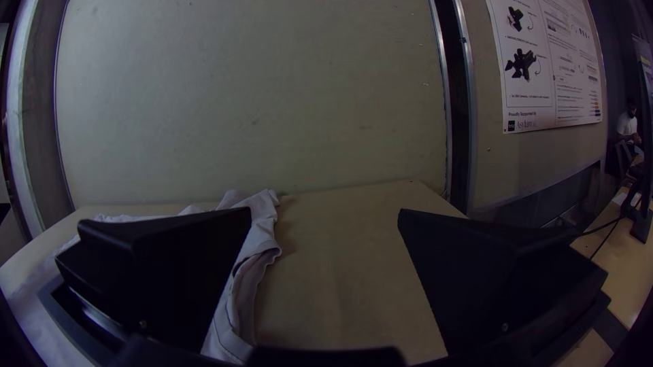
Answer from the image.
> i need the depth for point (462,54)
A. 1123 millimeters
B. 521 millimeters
B. 521 millimeters
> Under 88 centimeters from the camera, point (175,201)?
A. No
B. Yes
B. Yes
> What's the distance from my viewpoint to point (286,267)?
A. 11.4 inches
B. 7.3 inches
A. 11.4 inches
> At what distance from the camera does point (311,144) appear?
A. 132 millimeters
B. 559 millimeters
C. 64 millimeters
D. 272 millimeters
B. 559 millimeters
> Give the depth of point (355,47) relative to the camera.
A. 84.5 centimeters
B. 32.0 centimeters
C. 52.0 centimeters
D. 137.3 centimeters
C. 52.0 centimeters
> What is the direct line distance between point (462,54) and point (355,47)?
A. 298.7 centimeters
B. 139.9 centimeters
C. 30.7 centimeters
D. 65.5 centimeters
C. 30.7 centimeters
